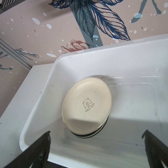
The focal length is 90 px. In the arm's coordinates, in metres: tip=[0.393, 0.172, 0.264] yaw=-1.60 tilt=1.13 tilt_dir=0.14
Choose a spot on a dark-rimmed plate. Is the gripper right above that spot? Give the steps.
Dark-rimmed plate: pixel (90, 135)
Going straight down, the gripper lands at: (125, 149)
Offset right in the image: about -0.102 m
Offset up in the image: about 0.036 m
Image right, in the arm's axes = (cos(yaw), sin(yaw)) = (cos(-1.60), sin(-1.60)) = (-0.029, -1.000)
Image up, in the arm's axes = (-sin(yaw), cos(yaw)) = (1.000, -0.029)
Move = offset right * image right + offset up * image up = -0.102 * (-0.029, -1.000) + 0.036 * (1.000, -0.029) = (0.039, 0.101) m
New position = tip + move = (0.393, 0.172) + (0.039, 0.101) = (0.432, 0.273) m
Length of the move = sqrt(0.039^2 + 0.101^2) = 0.108 m
Lined up (within 0.02 m)? 0.108 >= 0.02, so no
